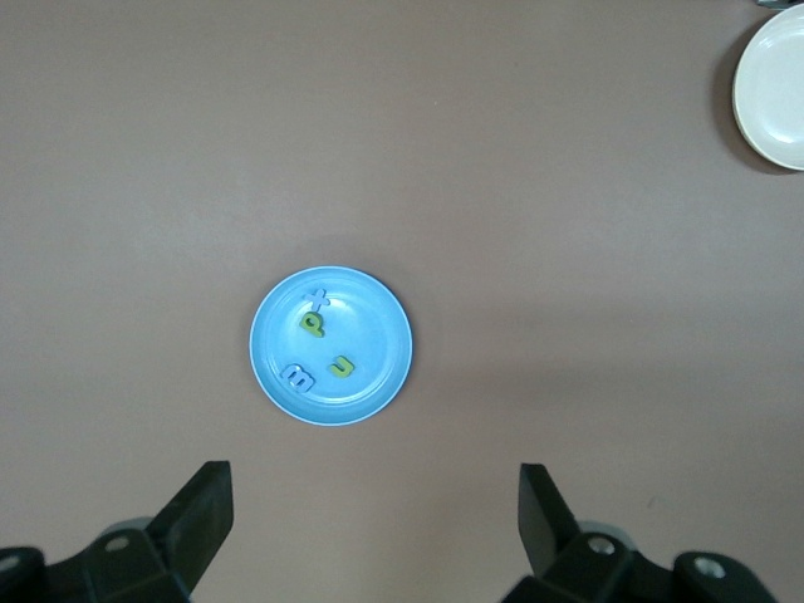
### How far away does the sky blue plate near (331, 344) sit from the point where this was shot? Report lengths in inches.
24.3in

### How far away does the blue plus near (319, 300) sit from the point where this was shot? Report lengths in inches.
24.0in

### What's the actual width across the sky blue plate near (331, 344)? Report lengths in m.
0.198m

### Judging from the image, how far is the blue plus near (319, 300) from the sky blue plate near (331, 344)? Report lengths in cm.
5.8cm

